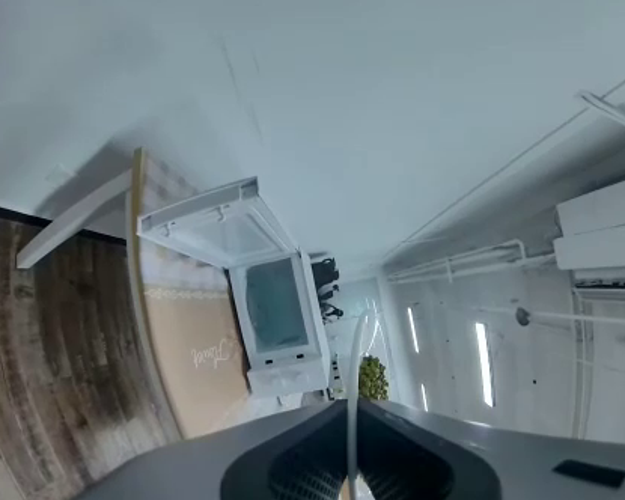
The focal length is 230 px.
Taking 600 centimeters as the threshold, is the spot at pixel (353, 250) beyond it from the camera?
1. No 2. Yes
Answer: 1
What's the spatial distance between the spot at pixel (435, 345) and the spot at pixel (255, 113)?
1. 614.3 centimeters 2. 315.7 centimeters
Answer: 1
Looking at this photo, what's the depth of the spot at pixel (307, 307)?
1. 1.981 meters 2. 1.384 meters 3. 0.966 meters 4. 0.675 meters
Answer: 4
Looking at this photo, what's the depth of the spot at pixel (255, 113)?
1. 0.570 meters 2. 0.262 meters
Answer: 1
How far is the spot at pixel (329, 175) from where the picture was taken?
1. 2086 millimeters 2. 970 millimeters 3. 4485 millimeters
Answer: 2
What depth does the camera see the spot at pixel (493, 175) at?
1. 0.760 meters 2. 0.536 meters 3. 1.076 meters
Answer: 3
